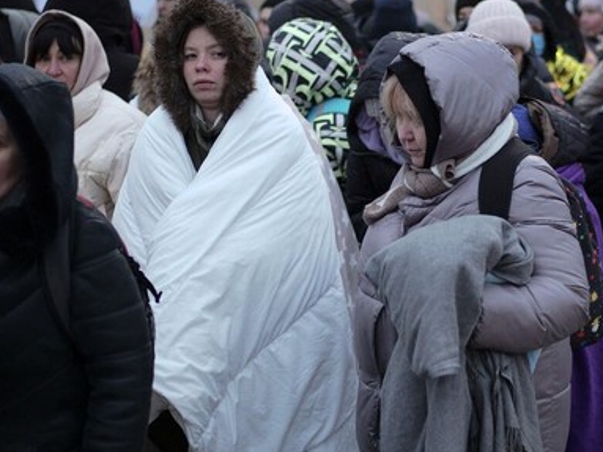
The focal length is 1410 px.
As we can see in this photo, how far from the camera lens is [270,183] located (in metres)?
4.46

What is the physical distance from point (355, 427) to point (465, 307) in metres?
0.88

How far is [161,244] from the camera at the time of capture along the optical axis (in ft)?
14.3

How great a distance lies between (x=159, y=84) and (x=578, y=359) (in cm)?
163

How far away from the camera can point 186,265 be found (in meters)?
4.29

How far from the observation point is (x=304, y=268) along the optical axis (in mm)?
4423

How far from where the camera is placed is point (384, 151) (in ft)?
16.3

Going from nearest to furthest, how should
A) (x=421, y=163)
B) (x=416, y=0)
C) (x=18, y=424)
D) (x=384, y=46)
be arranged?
(x=18, y=424) → (x=421, y=163) → (x=384, y=46) → (x=416, y=0)

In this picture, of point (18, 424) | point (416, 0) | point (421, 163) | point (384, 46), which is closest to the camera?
point (18, 424)

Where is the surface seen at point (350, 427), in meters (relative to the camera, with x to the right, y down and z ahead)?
(0.16, 0.64, 4.49)

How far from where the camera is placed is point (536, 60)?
6.66 meters

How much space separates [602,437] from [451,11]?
15.9 metres

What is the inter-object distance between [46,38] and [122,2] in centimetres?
171

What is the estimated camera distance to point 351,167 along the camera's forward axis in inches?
201

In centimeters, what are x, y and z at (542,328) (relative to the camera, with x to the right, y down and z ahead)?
(64, 27, 371)

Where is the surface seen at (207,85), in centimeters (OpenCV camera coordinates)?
(-31, -46, 458)

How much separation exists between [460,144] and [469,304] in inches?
20.3

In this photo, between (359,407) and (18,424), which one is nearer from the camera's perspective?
(18,424)

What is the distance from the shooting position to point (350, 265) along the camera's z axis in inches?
182

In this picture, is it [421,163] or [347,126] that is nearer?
[421,163]

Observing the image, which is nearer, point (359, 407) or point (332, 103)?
point (359, 407)

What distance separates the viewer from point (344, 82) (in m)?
5.54

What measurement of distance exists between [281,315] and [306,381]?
0.73 feet
